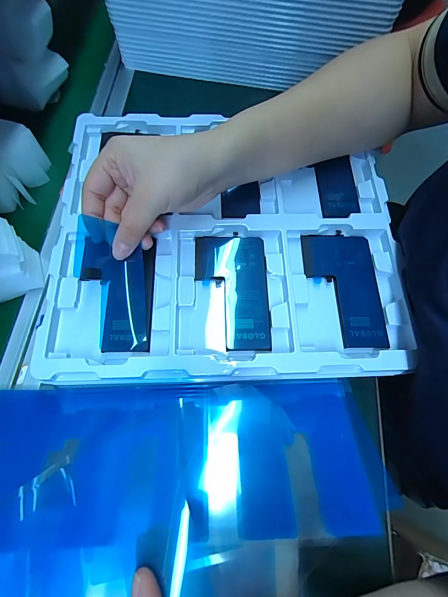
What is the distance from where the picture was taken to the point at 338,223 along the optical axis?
284 millimetres

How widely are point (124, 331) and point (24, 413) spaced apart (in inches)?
4.09

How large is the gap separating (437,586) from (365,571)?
4.8cm

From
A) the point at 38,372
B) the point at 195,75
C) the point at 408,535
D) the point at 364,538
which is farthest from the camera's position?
the point at 408,535

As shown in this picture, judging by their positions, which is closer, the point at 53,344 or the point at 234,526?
the point at 234,526

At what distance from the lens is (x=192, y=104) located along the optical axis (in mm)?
421

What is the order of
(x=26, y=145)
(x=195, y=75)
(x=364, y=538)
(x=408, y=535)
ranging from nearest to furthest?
(x=364, y=538) < (x=26, y=145) < (x=195, y=75) < (x=408, y=535)

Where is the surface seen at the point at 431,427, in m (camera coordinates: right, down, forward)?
(0.169, 0.105, 0.238)

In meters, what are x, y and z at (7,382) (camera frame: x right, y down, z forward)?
(-0.190, 0.073, 0.257)

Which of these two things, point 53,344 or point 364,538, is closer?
point 364,538

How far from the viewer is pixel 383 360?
0.239m

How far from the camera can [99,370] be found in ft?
0.757

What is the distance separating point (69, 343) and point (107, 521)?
0.438 ft

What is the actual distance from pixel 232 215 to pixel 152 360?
0.524ft

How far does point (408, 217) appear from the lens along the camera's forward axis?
0.860 feet

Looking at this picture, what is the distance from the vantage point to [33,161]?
0.319 metres

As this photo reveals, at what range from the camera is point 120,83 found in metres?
0.412

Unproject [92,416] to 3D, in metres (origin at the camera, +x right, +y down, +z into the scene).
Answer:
(-0.112, 0.100, 0.249)

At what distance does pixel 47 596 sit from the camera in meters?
0.169

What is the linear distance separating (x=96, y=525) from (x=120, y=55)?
0.520m

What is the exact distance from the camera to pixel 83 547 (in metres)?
0.185

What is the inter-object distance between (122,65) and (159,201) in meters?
0.313
